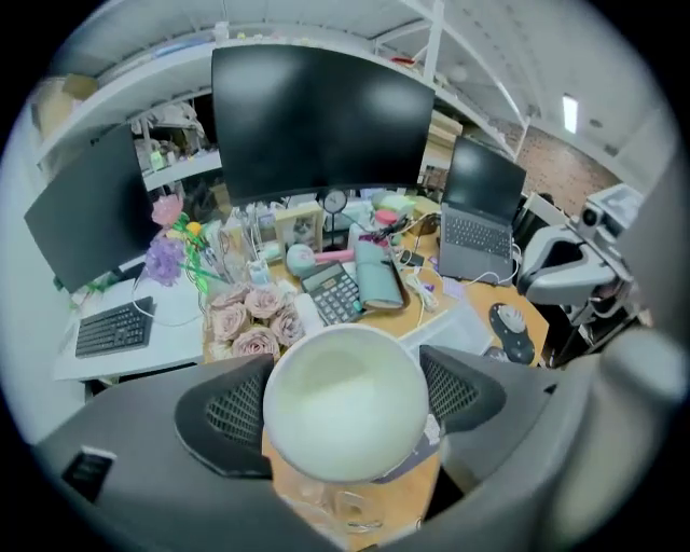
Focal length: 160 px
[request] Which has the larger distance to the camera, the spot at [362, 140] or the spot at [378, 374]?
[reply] spot at [362, 140]
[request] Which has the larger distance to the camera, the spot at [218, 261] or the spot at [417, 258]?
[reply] spot at [417, 258]
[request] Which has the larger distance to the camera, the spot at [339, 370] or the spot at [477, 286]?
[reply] spot at [477, 286]
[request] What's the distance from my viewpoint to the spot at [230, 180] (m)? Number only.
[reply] 0.289
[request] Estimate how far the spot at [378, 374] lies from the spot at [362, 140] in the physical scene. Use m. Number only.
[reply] 0.495
